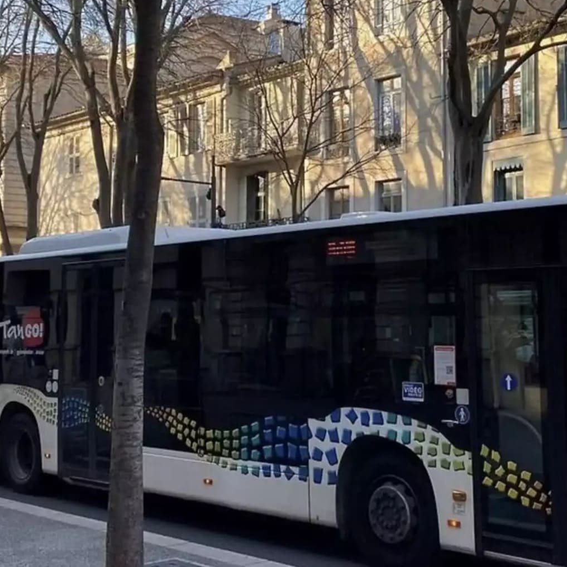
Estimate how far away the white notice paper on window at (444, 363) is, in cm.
781.6
